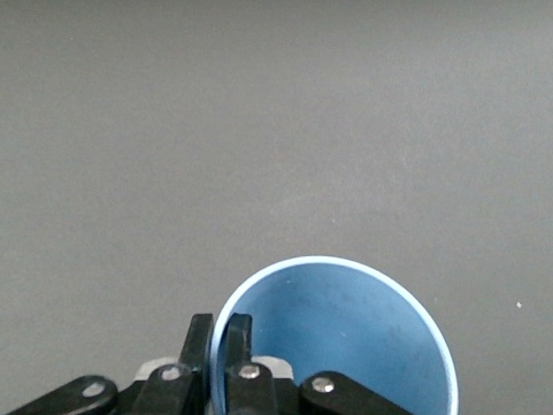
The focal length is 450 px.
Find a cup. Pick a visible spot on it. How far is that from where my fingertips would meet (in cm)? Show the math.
Where the fingertips would meet: at (222, 360), depth ≈ 16.4 cm
Cup: at (344, 332), depth ≈ 18.2 cm
Ahead = object depth - fingertip depth = 18.2 - 16.4 = 1.8 cm
Right of the fingertips ≈ 4.9 cm
Down from the fingertips ≈ -0.5 cm
Total distance = √(ahead² + right² + down²) = √(1.8² + 4.9² + (-0.5)²) = 5.2 cm
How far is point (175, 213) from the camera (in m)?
0.276
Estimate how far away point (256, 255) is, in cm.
27.7
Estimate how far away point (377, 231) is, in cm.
30.3
